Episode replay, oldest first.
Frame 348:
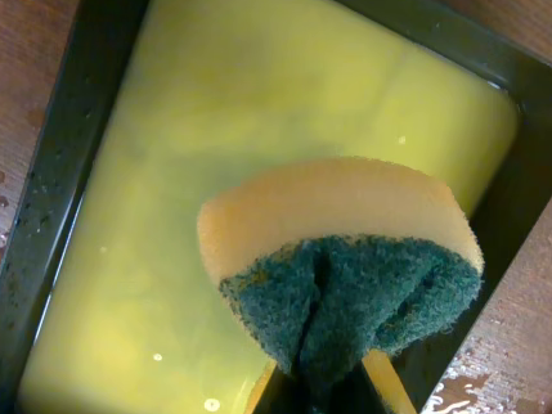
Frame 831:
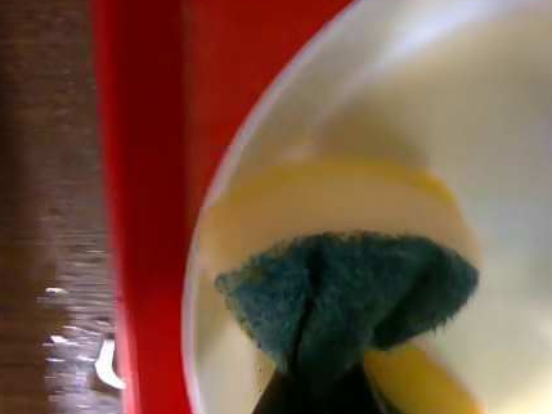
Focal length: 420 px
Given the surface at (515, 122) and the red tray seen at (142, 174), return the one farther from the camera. It's the red tray seen at (142, 174).
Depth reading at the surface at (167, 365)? 12.7 cm or so.
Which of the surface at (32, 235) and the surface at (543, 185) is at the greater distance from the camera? the surface at (32, 235)
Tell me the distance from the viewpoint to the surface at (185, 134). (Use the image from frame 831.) The surface at (185, 134) sits about 11.0 cm away.
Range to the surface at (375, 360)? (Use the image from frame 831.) It's roughly 9.5 cm from the lens.
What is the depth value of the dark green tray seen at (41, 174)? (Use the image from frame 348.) Close to 17.1 cm.
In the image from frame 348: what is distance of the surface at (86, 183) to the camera The camera is 20.4 cm from the surface at (86, 183).
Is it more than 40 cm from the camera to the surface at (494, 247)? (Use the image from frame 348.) No
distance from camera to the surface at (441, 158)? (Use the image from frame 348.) 19.4 cm.
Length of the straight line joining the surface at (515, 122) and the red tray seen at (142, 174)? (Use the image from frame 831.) I'd say 9.4 cm.
